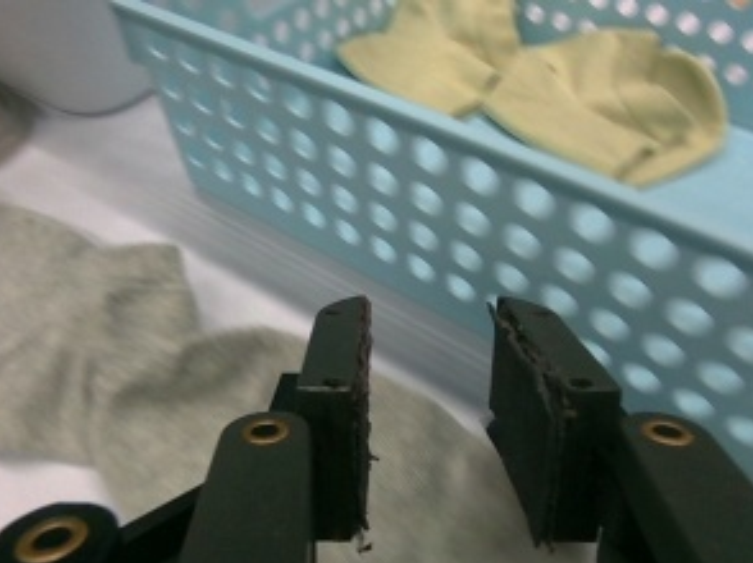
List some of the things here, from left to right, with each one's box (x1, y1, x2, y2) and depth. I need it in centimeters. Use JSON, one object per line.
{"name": "yellow cloth", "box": [338, 0, 520, 115], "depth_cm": 29.0}
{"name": "yellow cloth", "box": [484, 31, 727, 187], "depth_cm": 26.0}

